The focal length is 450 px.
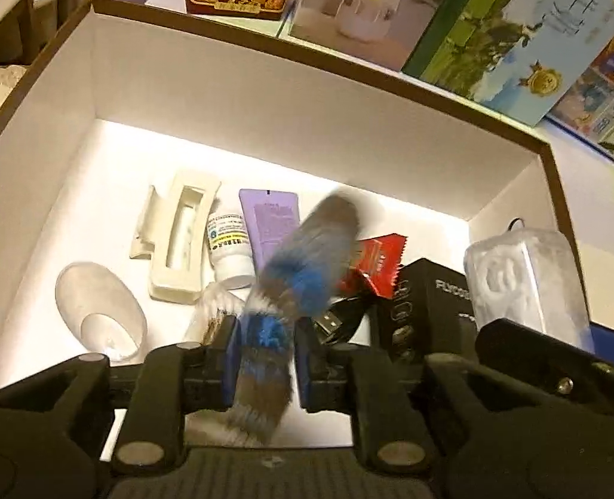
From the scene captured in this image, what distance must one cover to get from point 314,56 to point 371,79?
0.04 metres

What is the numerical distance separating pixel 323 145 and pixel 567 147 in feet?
1.32

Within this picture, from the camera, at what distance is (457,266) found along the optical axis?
35.7 centimetres

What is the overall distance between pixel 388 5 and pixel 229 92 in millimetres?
220

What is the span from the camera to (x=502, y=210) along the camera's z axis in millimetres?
335

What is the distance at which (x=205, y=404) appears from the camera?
95 millimetres

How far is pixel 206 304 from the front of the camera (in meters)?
0.26

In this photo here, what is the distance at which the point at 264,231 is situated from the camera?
0.30 meters

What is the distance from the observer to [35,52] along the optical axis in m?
1.05

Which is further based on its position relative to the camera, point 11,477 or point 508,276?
point 508,276

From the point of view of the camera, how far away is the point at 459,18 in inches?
15.34

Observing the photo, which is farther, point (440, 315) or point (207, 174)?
point (207, 174)

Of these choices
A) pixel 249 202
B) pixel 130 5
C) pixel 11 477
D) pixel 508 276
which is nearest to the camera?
pixel 11 477

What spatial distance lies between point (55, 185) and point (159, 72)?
0.343 ft

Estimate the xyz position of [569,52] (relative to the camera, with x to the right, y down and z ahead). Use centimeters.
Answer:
(29.8, -21.1, 39.8)

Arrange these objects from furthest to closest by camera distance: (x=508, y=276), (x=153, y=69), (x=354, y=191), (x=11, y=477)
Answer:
(x=354, y=191) > (x=153, y=69) > (x=508, y=276) > (x=11, y=477)

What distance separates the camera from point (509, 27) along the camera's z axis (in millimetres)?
386

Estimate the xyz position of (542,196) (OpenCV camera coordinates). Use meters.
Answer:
(0.171, -0.035, 0.290)

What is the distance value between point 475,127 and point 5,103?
28.5cm

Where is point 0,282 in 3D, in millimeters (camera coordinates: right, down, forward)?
(-171, 22, 208)

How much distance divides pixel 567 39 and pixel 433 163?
255 millimetres

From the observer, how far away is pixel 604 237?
460 millimetres

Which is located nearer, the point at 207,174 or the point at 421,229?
the point at 207,174
